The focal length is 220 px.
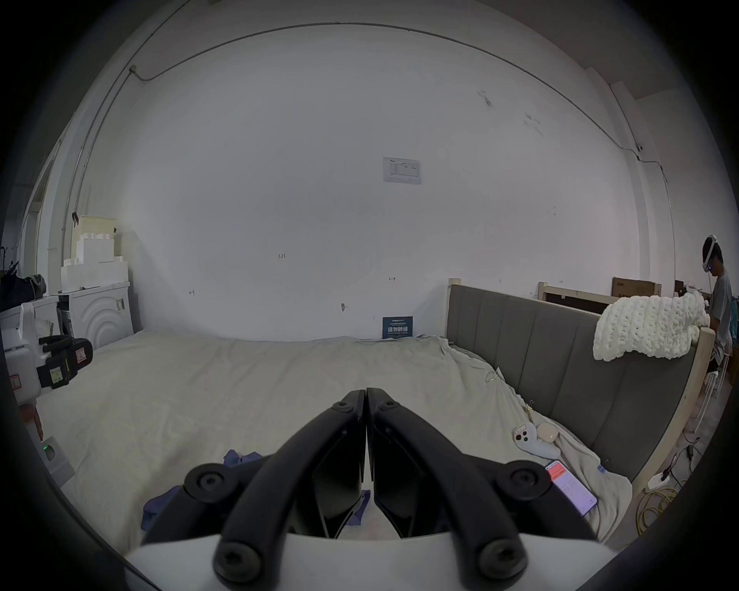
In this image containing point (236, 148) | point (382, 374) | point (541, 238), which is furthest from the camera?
point (541, 238)

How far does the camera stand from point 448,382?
67.1 cm

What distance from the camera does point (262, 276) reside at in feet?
3.724

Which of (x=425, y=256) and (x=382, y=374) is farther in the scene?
(x=425, y=256)

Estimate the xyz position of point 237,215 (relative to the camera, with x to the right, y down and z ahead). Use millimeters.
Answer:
(-769, -469, 1068)

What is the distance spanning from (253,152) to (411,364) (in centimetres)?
144.7

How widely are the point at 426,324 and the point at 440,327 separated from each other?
0.314 feet

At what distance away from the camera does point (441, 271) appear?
48.92 inches

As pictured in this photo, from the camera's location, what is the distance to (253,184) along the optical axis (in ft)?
3.456

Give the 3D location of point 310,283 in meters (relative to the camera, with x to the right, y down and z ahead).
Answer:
(-0.327, -0.067, 1.172)

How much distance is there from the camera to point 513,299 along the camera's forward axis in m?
0.643

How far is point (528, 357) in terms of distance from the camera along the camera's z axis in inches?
20.81

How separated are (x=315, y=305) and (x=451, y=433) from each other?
0.944m

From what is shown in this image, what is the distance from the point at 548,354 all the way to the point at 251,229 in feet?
4.682

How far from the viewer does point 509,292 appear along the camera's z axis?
1.314m

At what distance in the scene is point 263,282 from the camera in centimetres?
114.1

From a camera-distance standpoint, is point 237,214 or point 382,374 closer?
point 382,374

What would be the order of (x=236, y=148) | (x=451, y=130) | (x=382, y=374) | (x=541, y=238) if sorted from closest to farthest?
1. (x=382, y=374)
2. (x=236, y=148)
3. (x=451, y=130)
4. (x=541, y=238)

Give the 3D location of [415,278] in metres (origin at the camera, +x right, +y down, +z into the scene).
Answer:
(0.262, -0.101, 1.232)

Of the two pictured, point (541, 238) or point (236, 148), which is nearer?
point (236, 148)

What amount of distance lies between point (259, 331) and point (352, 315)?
0.560 m

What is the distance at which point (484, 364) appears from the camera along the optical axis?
2.316ft

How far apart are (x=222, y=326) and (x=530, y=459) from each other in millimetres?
1520
